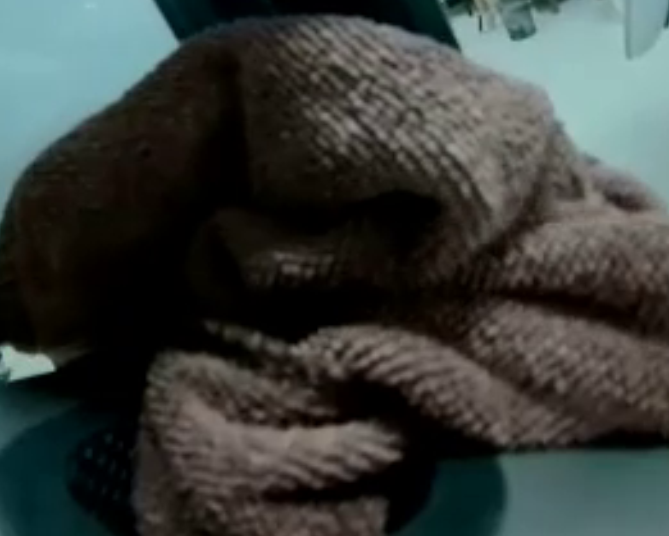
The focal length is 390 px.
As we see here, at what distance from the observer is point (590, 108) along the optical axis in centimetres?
149.3

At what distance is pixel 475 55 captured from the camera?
2530mm

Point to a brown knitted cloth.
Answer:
(390, 257)

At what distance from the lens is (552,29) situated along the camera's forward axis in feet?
6.92

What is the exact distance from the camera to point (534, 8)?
2.43 metres
